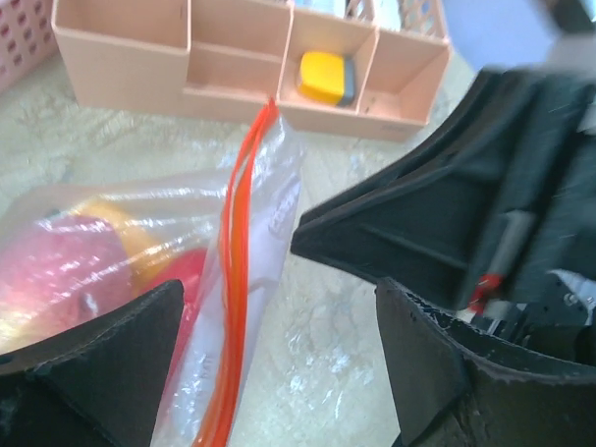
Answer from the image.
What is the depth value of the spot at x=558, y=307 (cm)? Around 43.2 cm.
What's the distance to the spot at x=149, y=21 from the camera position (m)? About 0.305 m from the camera.
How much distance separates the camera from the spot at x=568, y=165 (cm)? It's 13.2 cm away.
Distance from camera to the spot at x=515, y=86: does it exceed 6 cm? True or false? True
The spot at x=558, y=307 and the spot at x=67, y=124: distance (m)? Around 0.532 m.
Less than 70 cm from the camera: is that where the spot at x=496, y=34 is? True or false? True
